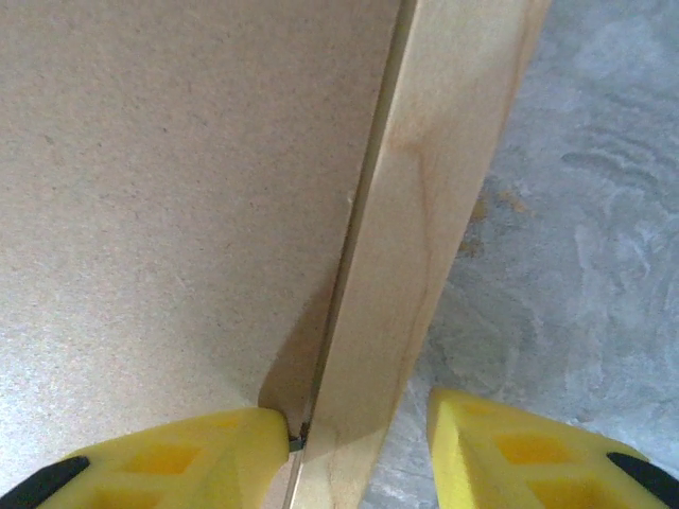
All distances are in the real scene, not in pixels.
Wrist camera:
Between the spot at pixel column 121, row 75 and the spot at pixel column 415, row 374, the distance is 0.081 m.
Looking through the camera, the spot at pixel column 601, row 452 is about 0.063 m away.
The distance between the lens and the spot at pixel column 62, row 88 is 0.067 m.
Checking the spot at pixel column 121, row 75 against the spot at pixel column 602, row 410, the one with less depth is the spot at pixel column 121, row 75.
